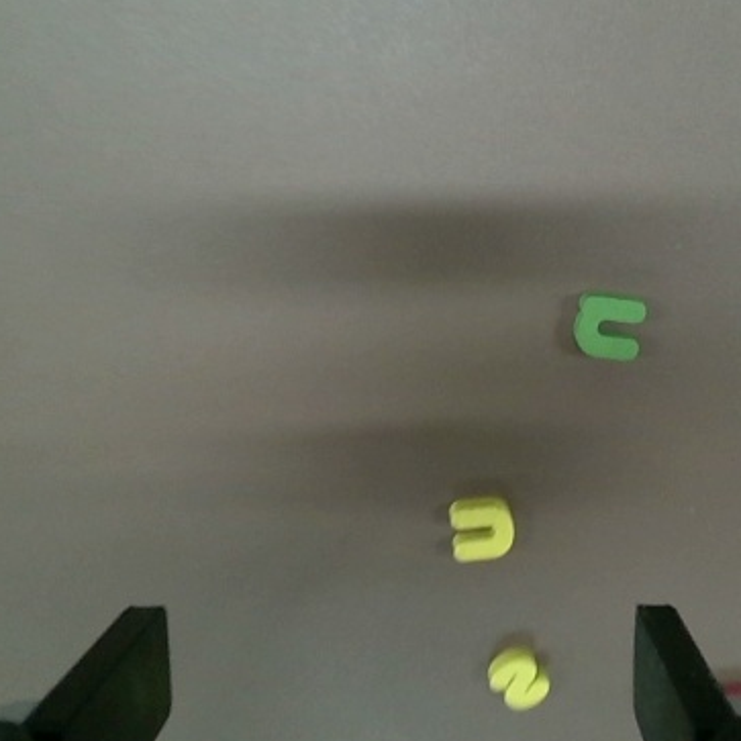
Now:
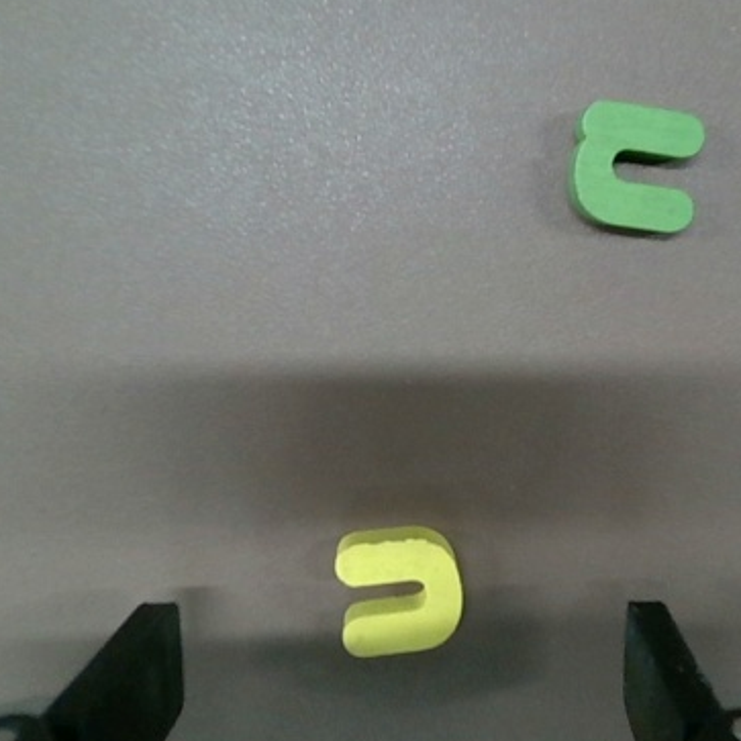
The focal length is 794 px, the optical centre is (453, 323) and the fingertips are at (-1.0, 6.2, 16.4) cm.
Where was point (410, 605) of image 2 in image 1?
[487, 537]
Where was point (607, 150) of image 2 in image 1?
[595, 320]
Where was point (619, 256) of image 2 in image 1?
[600, 372]
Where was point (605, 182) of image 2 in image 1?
[593, 337]
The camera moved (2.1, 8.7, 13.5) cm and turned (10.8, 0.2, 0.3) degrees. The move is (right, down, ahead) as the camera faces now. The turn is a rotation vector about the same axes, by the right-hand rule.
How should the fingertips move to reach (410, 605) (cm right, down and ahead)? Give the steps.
Match in image 1: (487, 537)
Lens distortion: small
Without the rotation = (487, 537) rotated by (-10.8, -0.2, -0.3) degrees = (488, 708)
Shift in y = 708 − 605 = 103 px
Pixels from centre = 708 − 323 = 385 px
Depth = (focal length × move down − pixels from centre × move ahead) / shift = (794 × 8.7 − 385 × 13.5) / 103 = (6907.8 − 5197.5) / 103 = 1710.3 / 103 = 16.6 cm
Right of the camera = (x − centre x) × depth / focal length = (410 − 453) × 16.6 / 794 = -0.9 cm
Down from the camera = (y − centre y) × depth / focal length = (605 − 323) × 16.6 / 794 = 5.9 cm
From the fingertips = (right, down, depth) − fingertips = (-0.9, 5.9, 16.6) − (-1.0, 6.2, 16.4) = (0.1, -0.3, 0.2) cm
Between the fingers? yes
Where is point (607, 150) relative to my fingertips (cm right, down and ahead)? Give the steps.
Match in image 1: (595, 320)
Lens distortion: small
Without the rotation = (595, 320) rotated by (-10.8, -0.2, -0.3) degrees = (595, 471)
Shift in y = 471 − 150 = 321 px
Pixels from centre = 471 − 323 = 148 px
Depth = (focal length × move down − pixels from centre × move ahead) / shift = (794 × 8.7 − 148 × 13.5) / 321 = (6907.8 − 1998) / 321 = 4909.8 / 321 = 15.3 cm
Right of the camera = (x − centre x) × depth / focal length = (607 − 453) × 15.3 / 794 = 3.0 cm
Down from the camera = (y − centre y) × depth / focal length = (150 − 323) × 15.3 / 794 = -3.3 cm
From the fingertips = (right, down, depth) − fingertips = (3.0, -3.3, 15.3) − (-1.0, 6.2, 16.4) = (4.0, -9.5, -1.1) cm
Between the fingers? no
